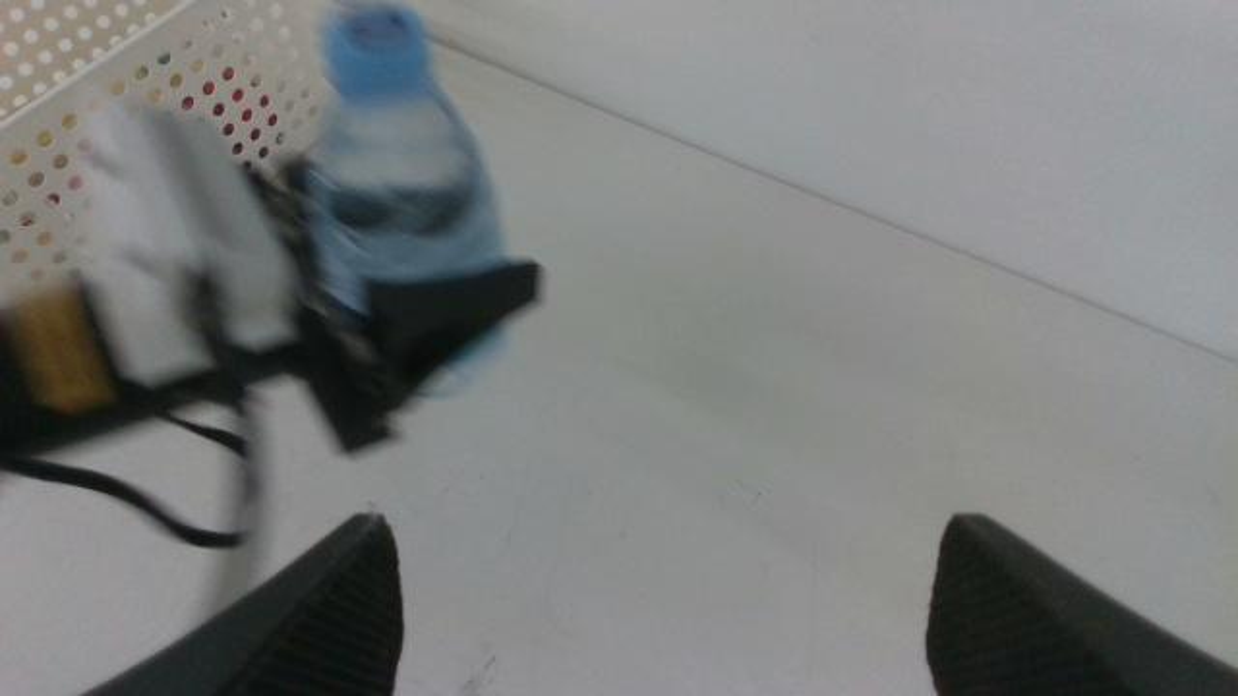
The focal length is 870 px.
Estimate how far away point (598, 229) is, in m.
0.56
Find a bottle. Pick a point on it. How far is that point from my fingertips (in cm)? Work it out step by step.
Where the fingertips would meet: at (660, 589), depth: about 11.9 cm
Bottle: at (401, 194), depth: about 28.8 cm
Ahead = object depth - fingertip depth = 28.8 - 11.9 = 16.9 cm
Right of the fingertips: about -7.5 cm
Down from the fingertips: about -8.4 cm
Straight-line distance = sqrt(ahead^2 + right^2 + down^2) = sqrt(16.9^2 + (-7.5)^2 + (-8.4)^2) = 20.3 cm
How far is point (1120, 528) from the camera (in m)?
0.43
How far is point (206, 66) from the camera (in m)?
0.50
